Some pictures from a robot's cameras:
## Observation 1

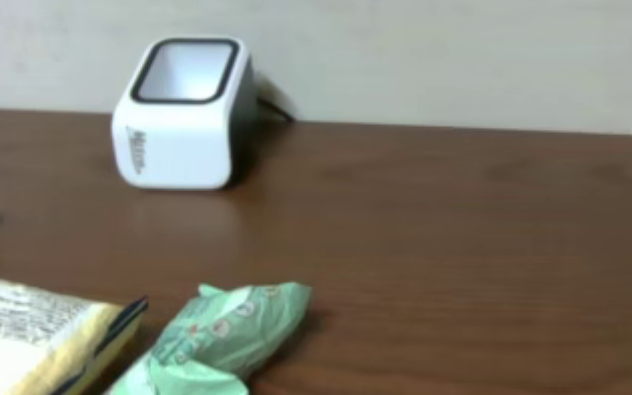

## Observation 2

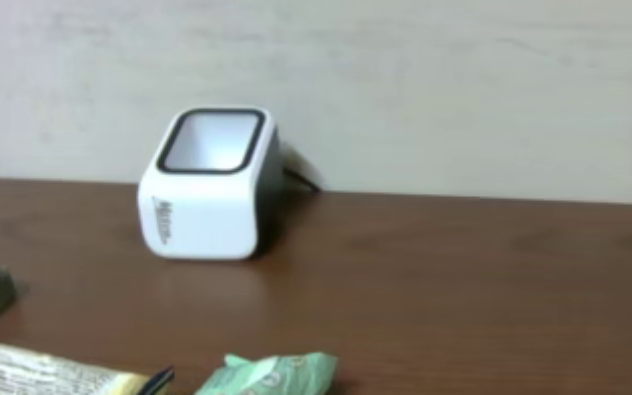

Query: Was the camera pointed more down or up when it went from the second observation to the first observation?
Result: down
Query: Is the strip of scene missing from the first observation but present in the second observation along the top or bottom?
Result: top
